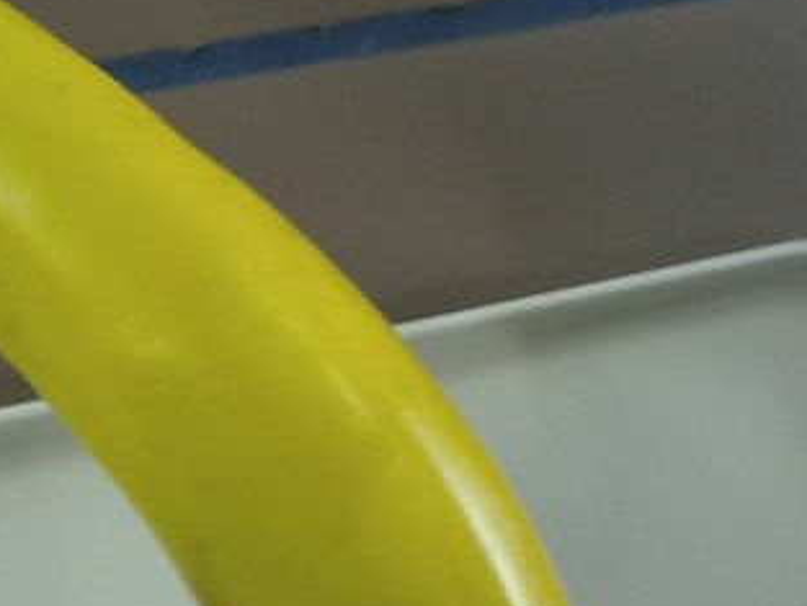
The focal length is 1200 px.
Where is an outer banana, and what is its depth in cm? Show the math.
Pixel: (351, 542)
Endpoints: (110, 471), (358, 296)
Size in pixels = sqrt((358 - 110)^2 + (471 - 296)^2) = 304 px
True size ≈ 3.7 cm
Distance = focal length * true size / size in pixels = 1200 * 3.7 / 304 = 14.6 cm
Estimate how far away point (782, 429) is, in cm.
27.6
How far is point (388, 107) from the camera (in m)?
0.28
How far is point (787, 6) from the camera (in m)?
0.30
